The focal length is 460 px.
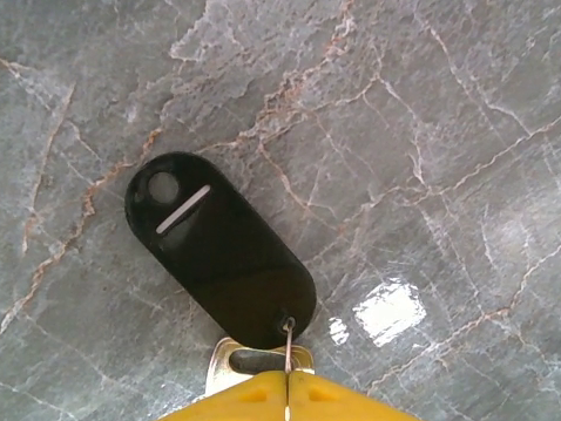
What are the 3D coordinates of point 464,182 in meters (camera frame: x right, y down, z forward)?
(0.043, -0.006, 0.105)

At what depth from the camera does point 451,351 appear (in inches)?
4.43

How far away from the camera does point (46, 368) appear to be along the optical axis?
0.330 ft

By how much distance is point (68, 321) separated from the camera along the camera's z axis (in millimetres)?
100

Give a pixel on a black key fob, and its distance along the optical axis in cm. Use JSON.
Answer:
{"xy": [216, 245], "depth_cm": 9.7}

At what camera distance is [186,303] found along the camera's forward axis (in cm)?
10.2

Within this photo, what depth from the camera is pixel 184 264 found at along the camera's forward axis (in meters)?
0.097

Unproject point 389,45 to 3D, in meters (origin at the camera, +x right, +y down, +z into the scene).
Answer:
(0.023, -0.035, 0.098)

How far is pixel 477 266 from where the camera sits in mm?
109

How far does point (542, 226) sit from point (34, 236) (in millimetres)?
116

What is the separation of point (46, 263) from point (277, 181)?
0.052 metres

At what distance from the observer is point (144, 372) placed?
10.4 cm

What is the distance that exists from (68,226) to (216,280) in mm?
33

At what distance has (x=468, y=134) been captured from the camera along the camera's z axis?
0.103 metres

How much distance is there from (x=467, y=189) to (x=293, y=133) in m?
0.043
